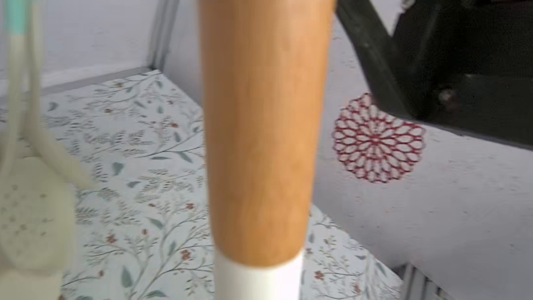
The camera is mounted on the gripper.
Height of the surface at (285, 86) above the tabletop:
398 millimetres.
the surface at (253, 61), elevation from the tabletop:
399 millimetres.
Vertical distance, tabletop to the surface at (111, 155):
0 millimetres.
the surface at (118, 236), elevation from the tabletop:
0 millimetres.
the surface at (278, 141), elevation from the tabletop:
393 millimetres.
